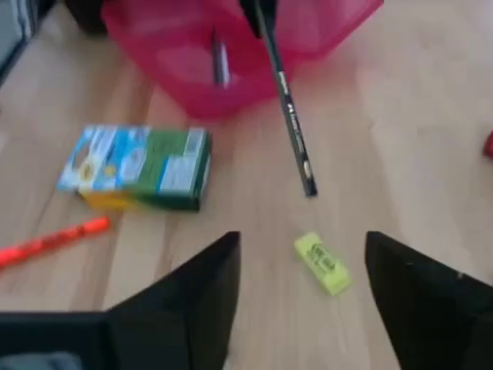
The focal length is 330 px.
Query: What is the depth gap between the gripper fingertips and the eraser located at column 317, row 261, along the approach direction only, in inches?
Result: 4.7 inches
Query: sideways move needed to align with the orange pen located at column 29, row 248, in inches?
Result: 7.9 inches to the left
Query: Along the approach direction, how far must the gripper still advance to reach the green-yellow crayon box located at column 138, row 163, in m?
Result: 0.173 meters
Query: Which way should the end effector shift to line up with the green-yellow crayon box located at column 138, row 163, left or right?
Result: left
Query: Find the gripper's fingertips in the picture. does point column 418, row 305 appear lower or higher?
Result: lower
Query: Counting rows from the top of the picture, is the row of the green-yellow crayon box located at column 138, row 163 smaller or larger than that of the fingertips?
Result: smaller
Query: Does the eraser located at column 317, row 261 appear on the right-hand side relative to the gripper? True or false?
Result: true
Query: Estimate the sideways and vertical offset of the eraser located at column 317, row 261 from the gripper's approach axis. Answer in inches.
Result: 1.0 inches to the right and 3.4 inches down
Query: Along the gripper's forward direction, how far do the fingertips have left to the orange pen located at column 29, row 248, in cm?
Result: 13.0 centimeters
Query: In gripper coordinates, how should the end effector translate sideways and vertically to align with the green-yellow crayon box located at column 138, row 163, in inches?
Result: 4.8 inches to the left and 1.0 inches down
